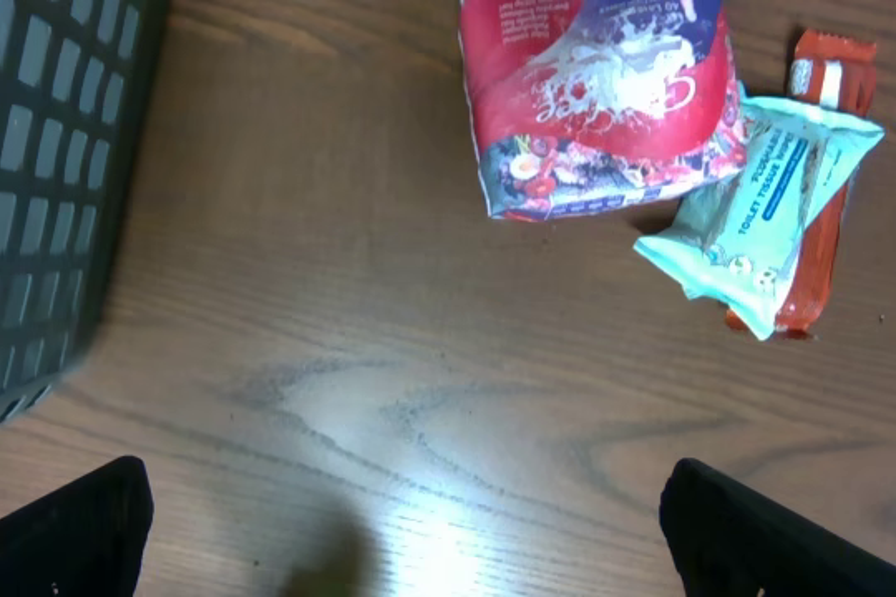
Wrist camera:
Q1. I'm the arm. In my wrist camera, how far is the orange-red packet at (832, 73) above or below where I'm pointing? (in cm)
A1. Measured in the wrist cam image, the orange-red packet at (832, 73)'s vertical distance from the end effector's aim line is 5 centimeters up.

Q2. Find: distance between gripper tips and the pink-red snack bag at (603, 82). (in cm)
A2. From the fingertips, the distance to the pink-red snack bag at (603, 82) comes to 24 centimeters.

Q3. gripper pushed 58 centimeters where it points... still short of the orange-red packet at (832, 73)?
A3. No

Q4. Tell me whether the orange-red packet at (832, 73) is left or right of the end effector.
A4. Horizontally, the orange-red packet at (832, 73) is offset from the gripper to the right.

